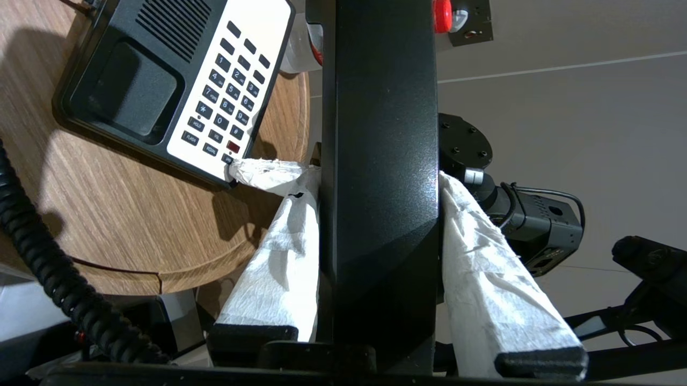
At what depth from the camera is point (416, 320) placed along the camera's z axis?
95 mm

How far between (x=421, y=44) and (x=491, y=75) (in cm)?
96.8

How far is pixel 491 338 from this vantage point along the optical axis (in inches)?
2.54

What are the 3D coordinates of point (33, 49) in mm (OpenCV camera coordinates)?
(-191, -90, 213)

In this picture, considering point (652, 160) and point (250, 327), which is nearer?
point (250, 327)

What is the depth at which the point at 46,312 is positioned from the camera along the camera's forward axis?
50.6 centimetres

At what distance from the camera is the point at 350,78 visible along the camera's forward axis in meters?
0.098

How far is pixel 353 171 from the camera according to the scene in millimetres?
96

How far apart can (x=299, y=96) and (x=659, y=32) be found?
76.9 cm

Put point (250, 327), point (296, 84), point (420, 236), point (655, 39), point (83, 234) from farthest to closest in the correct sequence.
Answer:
point (655, 39) → point (296, 84) → point (83, 234) → point (420, 236) → point (250, 327)

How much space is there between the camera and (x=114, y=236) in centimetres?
26.6

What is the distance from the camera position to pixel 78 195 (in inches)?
9.50

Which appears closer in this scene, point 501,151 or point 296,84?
point 296,84

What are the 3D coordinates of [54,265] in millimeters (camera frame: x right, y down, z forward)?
(-69, 16, 83)

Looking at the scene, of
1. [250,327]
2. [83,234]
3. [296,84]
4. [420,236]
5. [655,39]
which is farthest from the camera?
[655,39]

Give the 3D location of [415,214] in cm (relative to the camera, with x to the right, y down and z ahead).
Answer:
(1.9, 0.5, 9.7)

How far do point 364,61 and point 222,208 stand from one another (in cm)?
29.4

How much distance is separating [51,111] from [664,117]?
3.462 feet

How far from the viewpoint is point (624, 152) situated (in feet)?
2.630

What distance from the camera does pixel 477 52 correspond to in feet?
2.785

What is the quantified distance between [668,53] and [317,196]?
40.93 inches

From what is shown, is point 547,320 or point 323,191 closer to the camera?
point 547,320

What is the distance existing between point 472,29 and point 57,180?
773 millimetres
